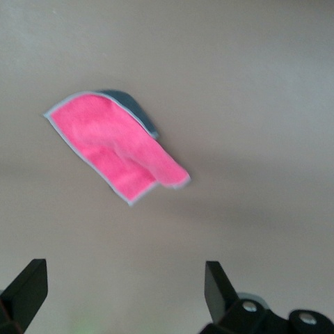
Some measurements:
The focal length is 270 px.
In reality, the towel at column 115, row 148 is 0.140 metres wide.
Taking its longest dimension, the towel at column 115, row 148 measures about 0.222 metres.
The towel at column 115, row 148 has a depth from the camera of 0.492 metres.
